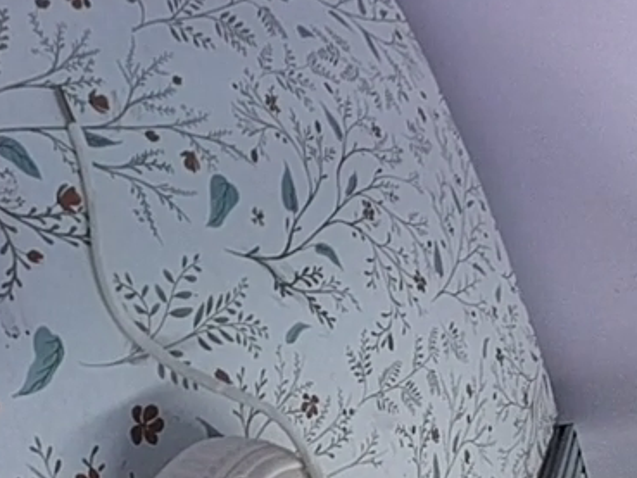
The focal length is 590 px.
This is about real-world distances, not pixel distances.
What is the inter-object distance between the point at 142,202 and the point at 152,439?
0.101 meters

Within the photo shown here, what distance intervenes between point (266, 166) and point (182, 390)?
5.76 inches

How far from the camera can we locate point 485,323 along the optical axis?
0.540 m

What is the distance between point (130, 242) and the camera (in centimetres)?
23.4

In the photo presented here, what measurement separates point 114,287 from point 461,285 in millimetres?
364

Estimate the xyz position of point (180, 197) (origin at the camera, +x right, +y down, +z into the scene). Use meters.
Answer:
(-0.064, -0.019, 0.266)

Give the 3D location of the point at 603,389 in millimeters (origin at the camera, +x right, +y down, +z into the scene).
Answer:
(371, 192, 688)

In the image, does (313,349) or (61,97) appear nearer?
(61,97)

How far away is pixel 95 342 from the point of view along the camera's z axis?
8.09 inches

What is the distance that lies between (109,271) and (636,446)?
0.731 metres

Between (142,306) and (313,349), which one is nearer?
(142,306)

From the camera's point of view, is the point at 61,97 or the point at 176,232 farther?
the point at 176,232

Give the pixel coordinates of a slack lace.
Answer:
(97, 275)

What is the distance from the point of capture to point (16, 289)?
185 millimetres

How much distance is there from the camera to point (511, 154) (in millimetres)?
689

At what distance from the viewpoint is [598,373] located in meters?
0.688

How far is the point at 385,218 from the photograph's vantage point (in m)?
0.434

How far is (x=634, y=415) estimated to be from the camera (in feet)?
2.210
